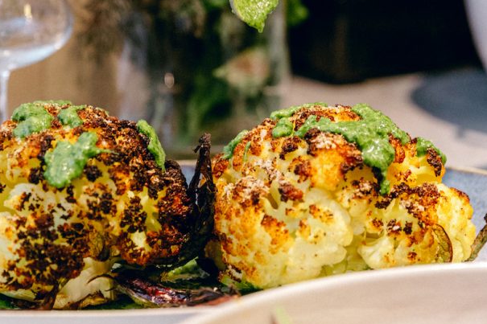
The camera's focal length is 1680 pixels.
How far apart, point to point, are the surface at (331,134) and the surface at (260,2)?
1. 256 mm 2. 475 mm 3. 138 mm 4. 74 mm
3
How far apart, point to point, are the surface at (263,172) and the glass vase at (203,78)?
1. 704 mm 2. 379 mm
2
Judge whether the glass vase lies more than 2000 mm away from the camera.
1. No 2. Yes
1
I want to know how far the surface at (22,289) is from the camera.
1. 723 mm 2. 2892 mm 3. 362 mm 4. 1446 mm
1
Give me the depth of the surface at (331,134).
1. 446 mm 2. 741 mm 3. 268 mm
2
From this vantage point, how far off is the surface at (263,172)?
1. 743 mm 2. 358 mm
1
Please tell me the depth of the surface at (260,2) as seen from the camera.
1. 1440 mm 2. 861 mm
2
